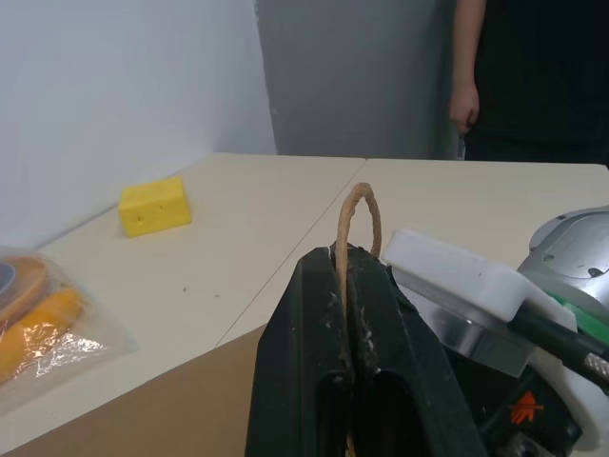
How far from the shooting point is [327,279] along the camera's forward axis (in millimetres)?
73

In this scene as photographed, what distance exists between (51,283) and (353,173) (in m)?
0.532

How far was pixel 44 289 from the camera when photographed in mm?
420

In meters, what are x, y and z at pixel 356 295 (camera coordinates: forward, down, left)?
(0.069, 0.012, -0.009)

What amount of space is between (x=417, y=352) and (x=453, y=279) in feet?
0.139

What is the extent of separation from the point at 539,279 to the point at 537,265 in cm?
1.3

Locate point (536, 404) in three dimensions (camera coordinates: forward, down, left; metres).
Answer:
(0.124, 0.058, -0.076)

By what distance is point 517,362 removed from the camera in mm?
106

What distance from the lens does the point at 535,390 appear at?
0.124m

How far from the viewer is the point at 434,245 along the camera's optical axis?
10.5cm

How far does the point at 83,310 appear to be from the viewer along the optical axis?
0.424 meters

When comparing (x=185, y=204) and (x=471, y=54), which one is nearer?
(x=185, y=204)

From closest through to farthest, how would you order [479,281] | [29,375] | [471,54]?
1. [479,281]
2. [29,375]
3. [471,54]

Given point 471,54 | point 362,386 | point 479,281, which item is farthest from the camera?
point 471,54

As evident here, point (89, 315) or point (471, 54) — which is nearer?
point (89, 315)

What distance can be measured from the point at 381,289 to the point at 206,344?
1.153 ft

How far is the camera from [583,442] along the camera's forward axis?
5.15 inches

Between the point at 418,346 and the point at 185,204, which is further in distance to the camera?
the point at 185,204

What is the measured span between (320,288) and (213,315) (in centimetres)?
37.8

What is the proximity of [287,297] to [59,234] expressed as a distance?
28.32 inches

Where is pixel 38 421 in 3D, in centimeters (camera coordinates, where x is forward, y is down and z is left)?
(32.2, 16.6, 23.0)

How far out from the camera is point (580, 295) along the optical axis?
14.1 centimetres

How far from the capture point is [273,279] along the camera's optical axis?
0.469m
